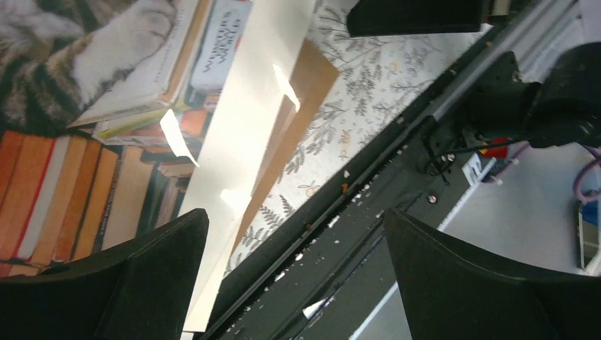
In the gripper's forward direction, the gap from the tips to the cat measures ten centimetres.
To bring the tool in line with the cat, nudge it left.
